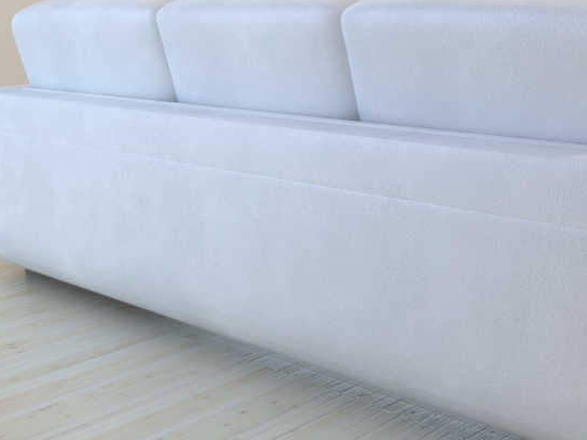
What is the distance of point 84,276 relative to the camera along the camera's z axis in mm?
2585

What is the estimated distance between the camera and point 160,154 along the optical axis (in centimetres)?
228

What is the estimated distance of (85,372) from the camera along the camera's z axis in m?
2.19

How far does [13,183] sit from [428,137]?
4.54ft

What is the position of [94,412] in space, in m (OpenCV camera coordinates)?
(-0.41, 0.39, 1.98)

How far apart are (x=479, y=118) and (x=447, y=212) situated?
0.66ft

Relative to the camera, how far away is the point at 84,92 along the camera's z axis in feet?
8.70

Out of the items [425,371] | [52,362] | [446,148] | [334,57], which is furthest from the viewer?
[52,362]

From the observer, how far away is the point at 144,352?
7.59ft

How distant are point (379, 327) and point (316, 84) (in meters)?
0.54

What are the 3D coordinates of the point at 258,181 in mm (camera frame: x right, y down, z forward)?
(-76, -82, 2077)

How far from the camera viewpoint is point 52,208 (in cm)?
261

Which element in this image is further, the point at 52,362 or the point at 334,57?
the point at 52,362

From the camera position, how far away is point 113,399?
2.05 m

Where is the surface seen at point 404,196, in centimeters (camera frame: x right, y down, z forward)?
(21, -5, 183)

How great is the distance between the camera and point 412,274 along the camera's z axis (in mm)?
1853

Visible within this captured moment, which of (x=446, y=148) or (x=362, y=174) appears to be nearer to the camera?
(x=446, y=148)

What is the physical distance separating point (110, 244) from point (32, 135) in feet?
1.39

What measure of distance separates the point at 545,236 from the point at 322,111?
24.6 inches

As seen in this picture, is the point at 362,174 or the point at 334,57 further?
the point at 334,57

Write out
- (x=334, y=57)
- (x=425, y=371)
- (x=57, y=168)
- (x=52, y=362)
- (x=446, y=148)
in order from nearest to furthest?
(x=446, y=148) < (x=425, y=371) < (x=334, y=57) < (x=52, y=362) < (x=57, y=168)

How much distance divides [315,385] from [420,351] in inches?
13.7

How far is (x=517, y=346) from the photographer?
173 centimetres
